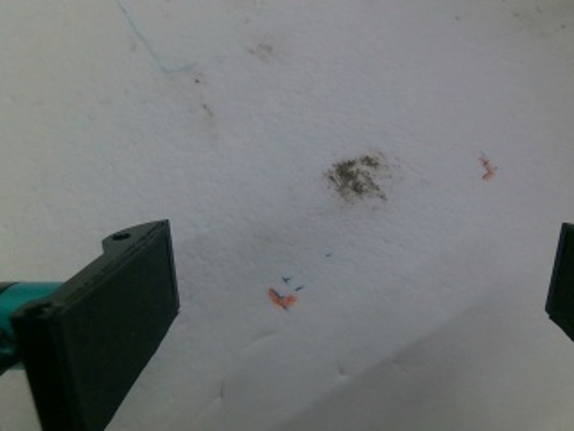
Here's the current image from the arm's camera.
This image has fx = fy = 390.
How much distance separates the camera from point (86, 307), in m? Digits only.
0.064

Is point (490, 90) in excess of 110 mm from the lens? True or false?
True.

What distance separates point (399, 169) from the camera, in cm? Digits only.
14.9

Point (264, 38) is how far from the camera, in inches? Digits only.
7.0

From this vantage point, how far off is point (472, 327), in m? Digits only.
0.124

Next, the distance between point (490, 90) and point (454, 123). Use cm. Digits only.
3.0

